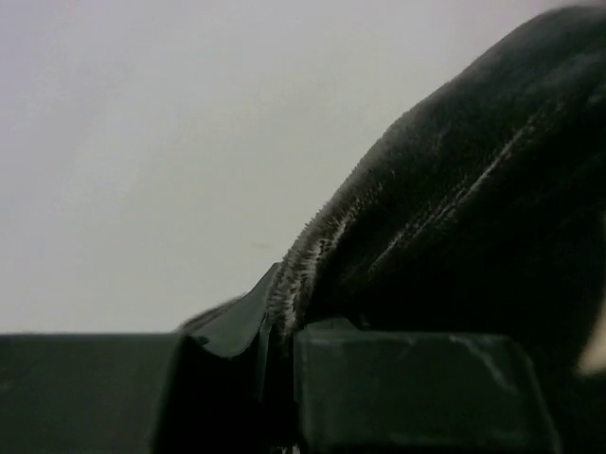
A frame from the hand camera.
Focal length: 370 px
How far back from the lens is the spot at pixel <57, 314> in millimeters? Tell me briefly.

The spot at pixel <57, 314> sits 547 mm from the camera.

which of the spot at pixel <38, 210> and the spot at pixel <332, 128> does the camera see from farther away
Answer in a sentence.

Between the spot at pixel <38, 210> and the spot at pixel <332, 128>, the object deeper in the scene is the spot at pixel <332, 128>.

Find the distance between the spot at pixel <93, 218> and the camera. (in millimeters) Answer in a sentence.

Relative to the camera, the spot at pixel <93, 218> sits at a depth of 525 mm.

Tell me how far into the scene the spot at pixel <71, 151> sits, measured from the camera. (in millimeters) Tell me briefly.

The depth of the spot at pixel <71, 151> is 488 mm.

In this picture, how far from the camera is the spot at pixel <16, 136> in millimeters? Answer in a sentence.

Looking through the camera, the spot at pixel <16, 136> is about 459 mm away.

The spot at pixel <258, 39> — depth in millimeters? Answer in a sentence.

The z-distance from the camera to the spot at pixel <258, 39> is 534 mm.

